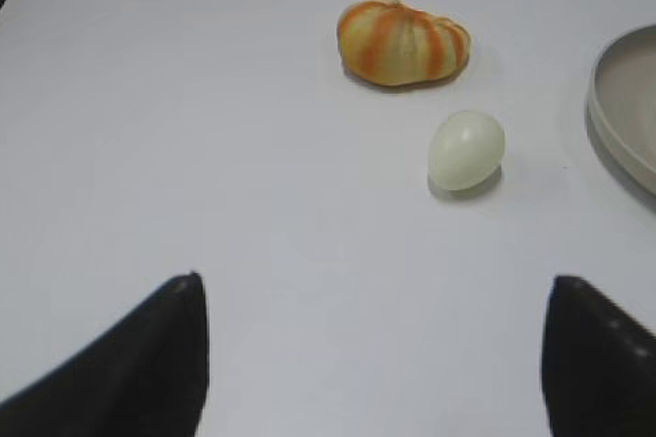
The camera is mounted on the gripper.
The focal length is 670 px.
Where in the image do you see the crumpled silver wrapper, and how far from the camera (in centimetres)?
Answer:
can't see any crumpled silver wrapper
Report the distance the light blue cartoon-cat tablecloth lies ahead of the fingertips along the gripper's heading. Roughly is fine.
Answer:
light blue cartoon-cat tablecloth not found
